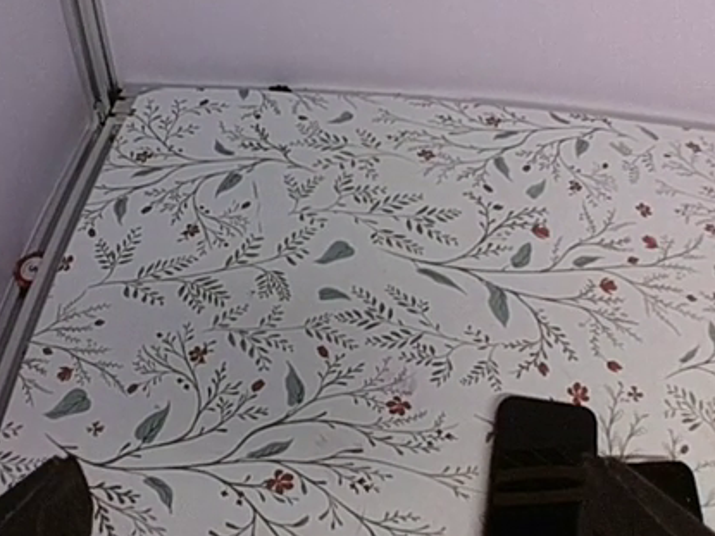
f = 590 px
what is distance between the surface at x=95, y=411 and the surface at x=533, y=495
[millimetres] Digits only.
284
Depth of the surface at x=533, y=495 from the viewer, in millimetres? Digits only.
337
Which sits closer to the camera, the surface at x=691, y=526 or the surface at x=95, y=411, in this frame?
surface at x=691, y=526
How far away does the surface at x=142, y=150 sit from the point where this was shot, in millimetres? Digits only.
511
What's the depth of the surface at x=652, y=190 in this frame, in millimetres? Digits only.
520
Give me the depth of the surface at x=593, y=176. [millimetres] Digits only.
526
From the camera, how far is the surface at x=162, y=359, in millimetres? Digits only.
385
